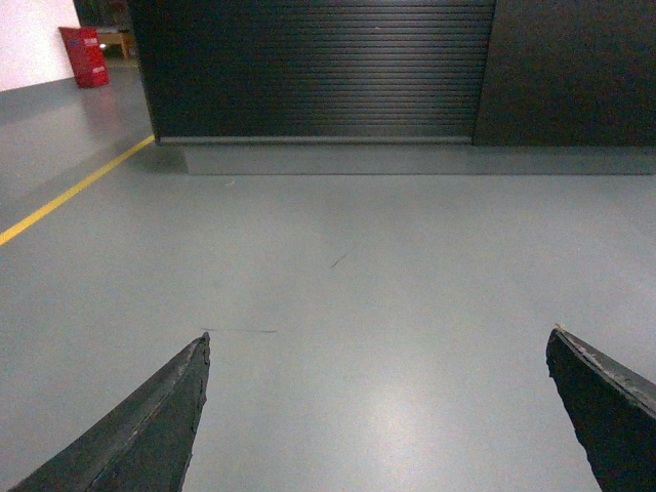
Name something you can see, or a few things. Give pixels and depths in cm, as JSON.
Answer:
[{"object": "ribbed panel", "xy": [319, 67], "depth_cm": 155.5}]

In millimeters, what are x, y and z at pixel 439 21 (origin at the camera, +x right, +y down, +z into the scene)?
(368, -823, 1444)

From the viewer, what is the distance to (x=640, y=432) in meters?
0.071

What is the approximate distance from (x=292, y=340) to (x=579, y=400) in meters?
0.840

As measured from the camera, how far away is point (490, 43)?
1424mm

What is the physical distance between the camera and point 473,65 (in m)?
1.509

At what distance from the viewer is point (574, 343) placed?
96mm

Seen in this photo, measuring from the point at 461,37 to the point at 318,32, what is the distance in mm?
516

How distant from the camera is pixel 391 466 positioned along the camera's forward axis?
0.655 meters

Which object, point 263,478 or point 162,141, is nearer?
point 263,478

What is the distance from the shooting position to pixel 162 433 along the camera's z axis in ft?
0.250

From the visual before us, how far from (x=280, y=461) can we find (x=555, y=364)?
2.188 ft

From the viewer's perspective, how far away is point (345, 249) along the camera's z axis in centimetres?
124.3

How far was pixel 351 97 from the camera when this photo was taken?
5.278 ft

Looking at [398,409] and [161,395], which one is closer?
[161,395]

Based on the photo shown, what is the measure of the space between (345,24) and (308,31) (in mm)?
140

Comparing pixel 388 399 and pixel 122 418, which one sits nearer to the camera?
pixel 122 418

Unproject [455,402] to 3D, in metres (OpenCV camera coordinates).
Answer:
(0.221, 0.272, 0.752)
